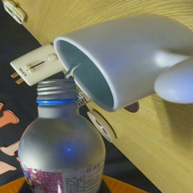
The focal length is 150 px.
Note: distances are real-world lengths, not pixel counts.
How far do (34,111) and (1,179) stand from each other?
0.885m

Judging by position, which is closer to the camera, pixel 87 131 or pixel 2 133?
pixel 87 131

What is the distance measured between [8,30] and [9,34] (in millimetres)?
23

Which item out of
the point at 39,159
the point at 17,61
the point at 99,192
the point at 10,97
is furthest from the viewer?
the point at 10,97

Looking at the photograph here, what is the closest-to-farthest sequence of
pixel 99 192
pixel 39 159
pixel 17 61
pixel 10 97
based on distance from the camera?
pixel 39 159 → pixel 99 192 → pixel 17 61 → pixel 10 97

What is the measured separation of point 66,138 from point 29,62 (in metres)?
0.431

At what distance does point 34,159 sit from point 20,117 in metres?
0.925

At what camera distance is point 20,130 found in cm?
92.9

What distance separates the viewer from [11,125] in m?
0.878

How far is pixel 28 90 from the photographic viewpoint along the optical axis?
845mm

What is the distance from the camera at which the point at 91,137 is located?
102 mm

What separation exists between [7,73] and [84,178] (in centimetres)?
82.7

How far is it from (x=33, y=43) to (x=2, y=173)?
4.068ft

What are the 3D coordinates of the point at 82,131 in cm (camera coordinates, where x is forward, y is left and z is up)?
(9.9, 0.9, -2.7)

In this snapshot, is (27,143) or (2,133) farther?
(2,133)

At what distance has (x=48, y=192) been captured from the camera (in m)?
0.085

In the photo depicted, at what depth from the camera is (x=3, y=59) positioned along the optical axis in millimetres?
697

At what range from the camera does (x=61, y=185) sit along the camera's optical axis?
3.33 inches

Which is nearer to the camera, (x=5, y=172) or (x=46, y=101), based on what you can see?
(x=46, y=101)

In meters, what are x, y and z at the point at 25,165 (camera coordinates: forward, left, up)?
(0.087, 0.047, -0.053)

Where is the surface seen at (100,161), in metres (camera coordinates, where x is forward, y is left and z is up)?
(0.102, -0.005, -0.053)

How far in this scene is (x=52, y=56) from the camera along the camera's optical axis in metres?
0.463

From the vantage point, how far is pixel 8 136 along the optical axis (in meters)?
0.899
